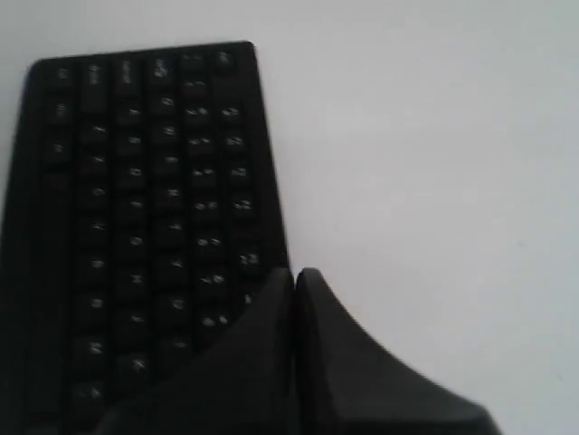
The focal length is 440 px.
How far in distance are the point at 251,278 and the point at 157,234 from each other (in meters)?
0.053

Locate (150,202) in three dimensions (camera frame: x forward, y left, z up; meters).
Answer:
(0.231, 0.072, -0.002)

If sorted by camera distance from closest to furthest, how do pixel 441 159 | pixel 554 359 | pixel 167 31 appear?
pixel 554 359, pixel 441 159, pixel 167 31

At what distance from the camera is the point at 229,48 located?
272 mm

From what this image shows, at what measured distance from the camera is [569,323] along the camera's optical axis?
240 millimetres

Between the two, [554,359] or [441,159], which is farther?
[441,159]

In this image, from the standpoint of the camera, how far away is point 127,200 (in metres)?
0.231

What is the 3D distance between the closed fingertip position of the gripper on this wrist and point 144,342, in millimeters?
111

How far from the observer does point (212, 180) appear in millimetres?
236

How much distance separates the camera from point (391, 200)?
0.263 m

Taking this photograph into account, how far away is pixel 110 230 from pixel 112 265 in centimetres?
1.8

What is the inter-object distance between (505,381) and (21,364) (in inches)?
9.05

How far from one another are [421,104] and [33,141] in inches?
9.13

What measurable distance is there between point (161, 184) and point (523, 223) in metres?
0.206

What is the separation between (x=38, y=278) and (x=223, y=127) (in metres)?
0.119

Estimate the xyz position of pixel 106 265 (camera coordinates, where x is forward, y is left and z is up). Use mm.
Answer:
(217, 88, -32)

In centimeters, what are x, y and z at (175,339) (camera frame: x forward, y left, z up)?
(20.4, 5.1, -6.4)

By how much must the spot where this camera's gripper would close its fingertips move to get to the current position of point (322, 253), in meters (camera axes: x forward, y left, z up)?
(0.128, -0.017, 0.004)

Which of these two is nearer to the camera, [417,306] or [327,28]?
[417,306]

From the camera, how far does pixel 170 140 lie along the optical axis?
244 millimetres

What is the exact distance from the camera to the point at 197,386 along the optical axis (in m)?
0.064

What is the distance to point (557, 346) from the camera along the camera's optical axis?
0.235 m

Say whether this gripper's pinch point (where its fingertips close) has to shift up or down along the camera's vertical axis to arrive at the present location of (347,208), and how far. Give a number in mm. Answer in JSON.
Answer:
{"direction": "up", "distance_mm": 28}

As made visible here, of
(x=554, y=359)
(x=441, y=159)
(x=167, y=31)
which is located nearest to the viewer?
(x=554, y=359)

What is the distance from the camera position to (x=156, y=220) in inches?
8.94

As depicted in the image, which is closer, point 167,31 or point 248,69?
point 248,69

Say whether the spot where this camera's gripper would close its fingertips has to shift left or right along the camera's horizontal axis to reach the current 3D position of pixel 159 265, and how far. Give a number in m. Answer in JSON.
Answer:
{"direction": "left", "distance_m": 0.064}
